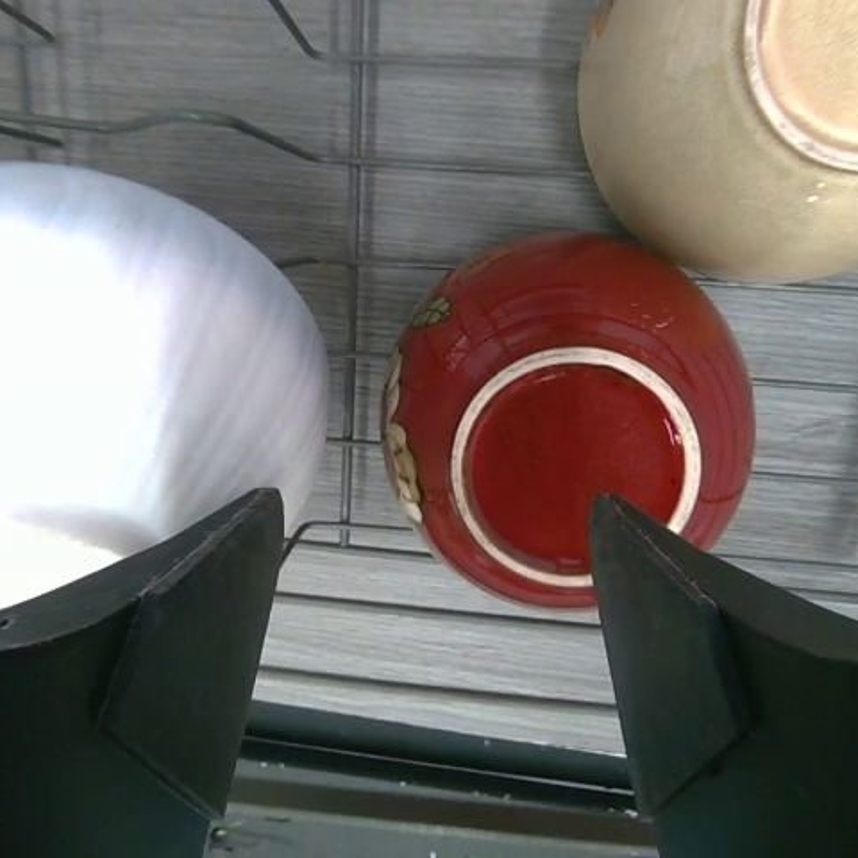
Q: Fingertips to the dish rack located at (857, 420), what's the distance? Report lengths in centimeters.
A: About 17.4cm.
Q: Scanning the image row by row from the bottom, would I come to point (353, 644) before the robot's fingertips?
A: Yes.
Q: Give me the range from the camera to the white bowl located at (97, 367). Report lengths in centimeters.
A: About 12.2cm.
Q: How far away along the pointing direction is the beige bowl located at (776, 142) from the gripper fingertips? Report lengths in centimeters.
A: About 6.1cm.
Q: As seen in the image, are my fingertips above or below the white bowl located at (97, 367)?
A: Below.
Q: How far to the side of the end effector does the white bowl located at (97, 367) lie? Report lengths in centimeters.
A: Left by 5.8cm.
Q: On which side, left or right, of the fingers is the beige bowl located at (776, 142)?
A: Right.
